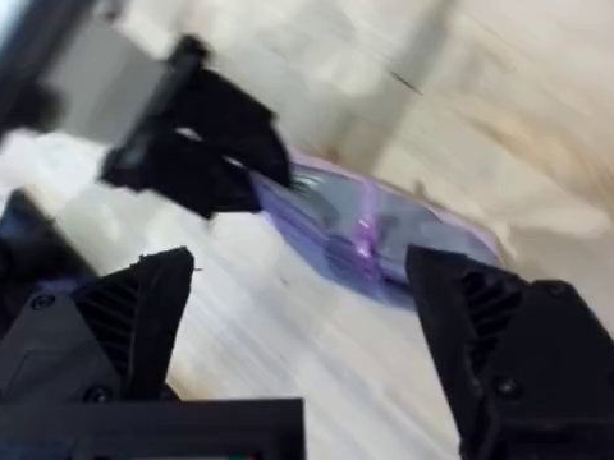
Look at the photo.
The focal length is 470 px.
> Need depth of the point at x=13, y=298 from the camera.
53.8 cm from the camera.
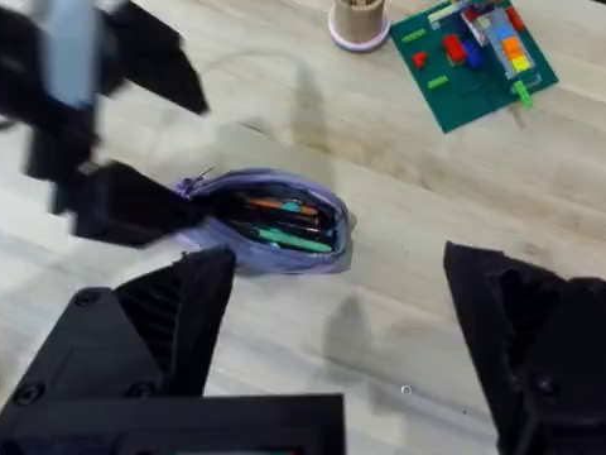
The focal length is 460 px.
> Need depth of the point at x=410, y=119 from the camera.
56.4 cm from the camera.
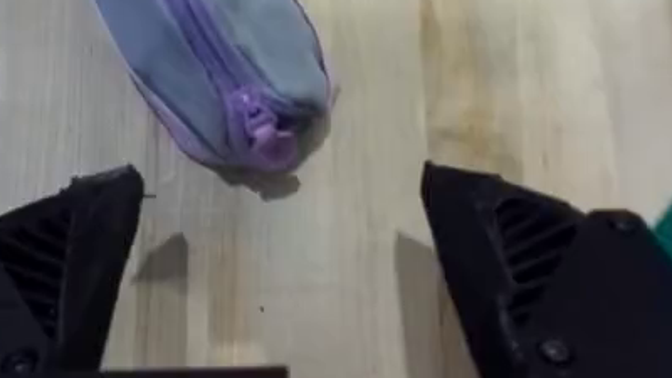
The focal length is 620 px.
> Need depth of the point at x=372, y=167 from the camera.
29.8 cm from the camera.
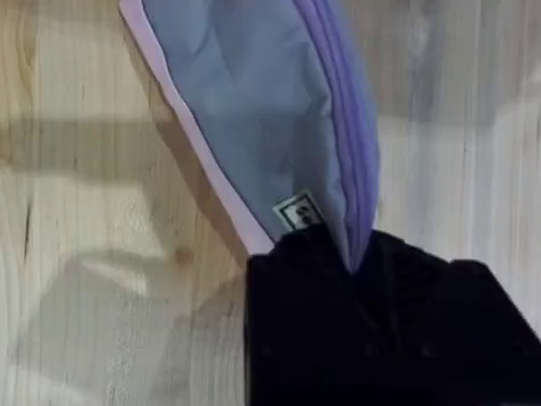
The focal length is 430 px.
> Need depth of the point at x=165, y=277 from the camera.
24.2 cm from the camera.
